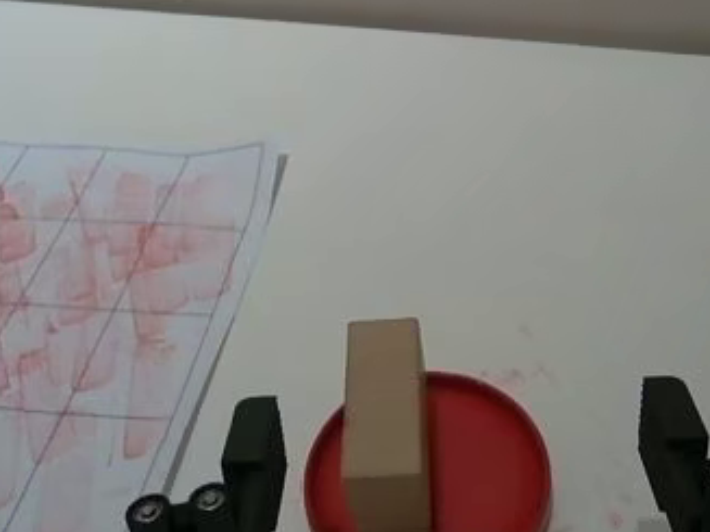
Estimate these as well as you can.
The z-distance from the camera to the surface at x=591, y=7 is 35.7 cm.
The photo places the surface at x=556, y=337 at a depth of 26.6 cm.
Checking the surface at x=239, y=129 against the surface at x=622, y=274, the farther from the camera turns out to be the surface at x=239, y=129.
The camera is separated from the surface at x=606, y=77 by 32.7 cm.
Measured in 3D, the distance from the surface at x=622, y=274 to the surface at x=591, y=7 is 14.2 cm.
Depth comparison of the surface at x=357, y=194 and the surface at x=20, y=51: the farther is the surface at x=20, y=51.
